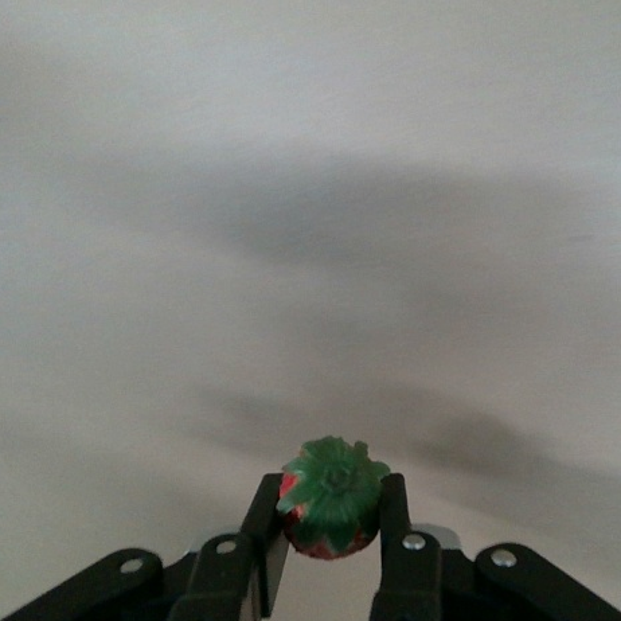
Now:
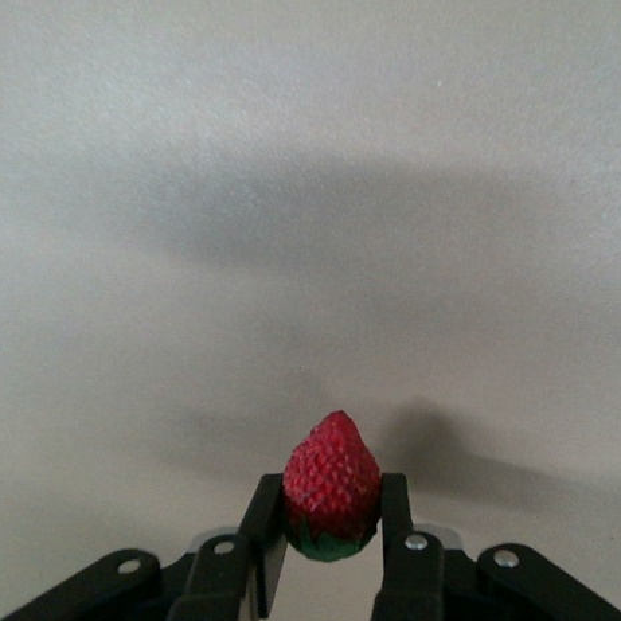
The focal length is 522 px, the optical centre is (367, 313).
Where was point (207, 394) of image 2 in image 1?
[143, 396]
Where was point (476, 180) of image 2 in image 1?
[339, 234]
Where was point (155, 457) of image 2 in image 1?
[104, 446]
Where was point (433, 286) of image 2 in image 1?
[309, 317]
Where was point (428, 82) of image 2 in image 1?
[300, 156]
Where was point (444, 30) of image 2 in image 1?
[311, 116]
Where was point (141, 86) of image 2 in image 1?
[92, 147]
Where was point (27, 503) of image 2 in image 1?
[6, 481]
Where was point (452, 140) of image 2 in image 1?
[319, 202]
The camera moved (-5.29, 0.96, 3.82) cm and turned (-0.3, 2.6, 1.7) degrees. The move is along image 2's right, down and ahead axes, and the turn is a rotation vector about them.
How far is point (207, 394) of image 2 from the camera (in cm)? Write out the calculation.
Same point in image 1: (143, 396)
Lens distortion: small
Without the rotation = (143, 396) rotated by (0.3, -2.6, -1.7) degrees = (117, 402)
Disparity in x = 117 - 207 = -90 px
Pixels from centre = 117 - 367 = -250 px
Depth = (focal length * move right - pixels from centre * move ahead) / disparity = (522 * (-5.29) - (-250) * 3.82) / (-90) = (-2761.38 - (-955)) / (-90) = -1806.38 / (-90) = 20.1 cm
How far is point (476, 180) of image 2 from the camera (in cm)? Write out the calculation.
Same point in image 1: (339, 234)
Lens distortion: small
Without the rotation = (339, 234) rotated by (0.3, -2.6, -1.7) degrees = (313, 232)
Disparity in x = 313 - 476 = -163 px
Pixels from centre = 313 - 367 = -54 px
Depth = (focal length * move right - pixels from centre * move ahead) / disparity = (522 * (-5.29) - (-54) * 3.82) / (-163) = (-2761.38 - (-206.28)) / (-163) = -2555.1 / (-163) = 15.7 cm
